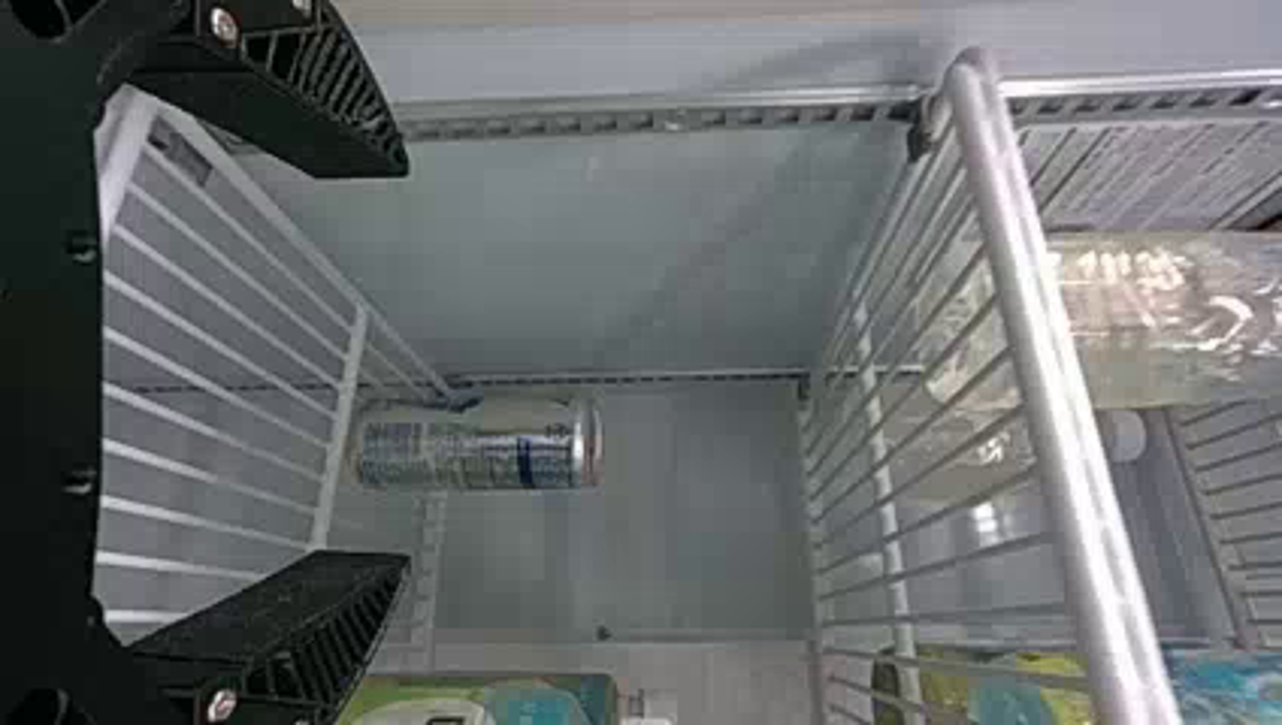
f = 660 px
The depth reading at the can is 35.1 cm.
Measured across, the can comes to 4.6 cm.
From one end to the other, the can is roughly 13.6 cm.
